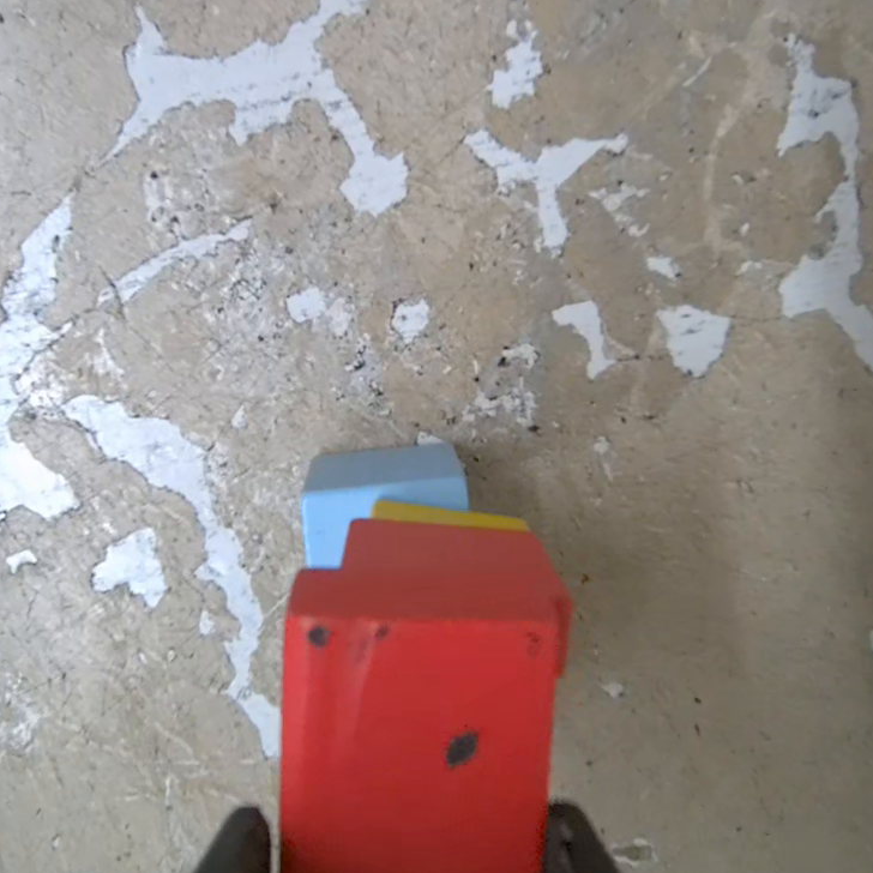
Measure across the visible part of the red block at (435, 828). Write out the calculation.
Physical size ≈ 2.8 cm
Opposite edges: (280, 815), (542, 838)
Apparent size = √((542 − 280)² + (838 − 815)²) = 263 px
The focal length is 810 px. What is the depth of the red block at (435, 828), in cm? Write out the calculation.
Distance = focal length × physical size / apparent size = 810 × 2.8 / 263 = 8.6 cm
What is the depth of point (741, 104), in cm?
16.6
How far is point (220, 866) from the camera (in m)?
0.08
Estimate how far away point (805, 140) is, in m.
0.17
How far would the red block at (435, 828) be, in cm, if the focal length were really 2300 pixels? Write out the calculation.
Distance = focal length × physical size / apparent size = 2300 × 2.8 / 263 = 24.5 cm
